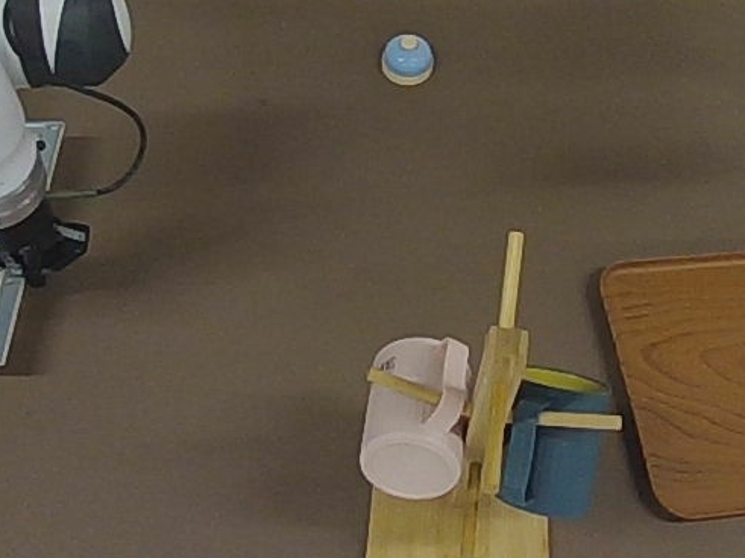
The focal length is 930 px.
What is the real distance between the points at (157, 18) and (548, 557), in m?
0.790
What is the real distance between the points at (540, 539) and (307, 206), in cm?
42.1
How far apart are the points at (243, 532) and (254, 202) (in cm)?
35.5
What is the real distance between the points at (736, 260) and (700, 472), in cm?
24.0
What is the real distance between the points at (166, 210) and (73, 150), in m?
0.135
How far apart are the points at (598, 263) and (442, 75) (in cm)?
31.1
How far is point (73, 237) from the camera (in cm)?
87.2
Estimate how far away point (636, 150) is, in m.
1.096
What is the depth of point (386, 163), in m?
1.077
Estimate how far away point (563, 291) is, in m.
0.986
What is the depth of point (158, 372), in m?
0.924
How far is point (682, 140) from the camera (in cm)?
110.1
